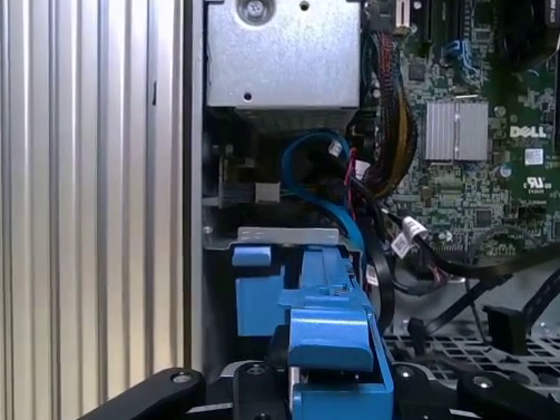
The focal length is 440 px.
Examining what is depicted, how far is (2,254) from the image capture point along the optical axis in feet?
1.18

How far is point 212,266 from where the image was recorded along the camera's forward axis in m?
0.20

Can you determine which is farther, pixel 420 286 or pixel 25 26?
pixel 25 26

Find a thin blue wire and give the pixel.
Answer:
[287, 166]

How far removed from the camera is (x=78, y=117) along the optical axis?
1.156ft

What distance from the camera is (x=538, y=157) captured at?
12.30 inches

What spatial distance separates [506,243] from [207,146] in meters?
0.24

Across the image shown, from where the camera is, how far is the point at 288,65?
0.583 ft

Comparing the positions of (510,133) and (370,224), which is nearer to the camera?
(370,224)

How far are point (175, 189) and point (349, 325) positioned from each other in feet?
0.88

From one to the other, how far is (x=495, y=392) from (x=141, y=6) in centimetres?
35.8

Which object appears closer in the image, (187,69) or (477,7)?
(187,69)

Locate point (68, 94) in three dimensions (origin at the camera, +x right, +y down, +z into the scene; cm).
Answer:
(-16.9, -9.3, 35.2)

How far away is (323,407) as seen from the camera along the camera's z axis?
4.05 inches

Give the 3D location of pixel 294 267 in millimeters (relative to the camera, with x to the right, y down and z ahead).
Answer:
(7, 26, 197)

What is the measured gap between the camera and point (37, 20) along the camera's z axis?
1.150 ft

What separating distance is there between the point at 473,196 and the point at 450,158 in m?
0.03

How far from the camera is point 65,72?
35.1 cm
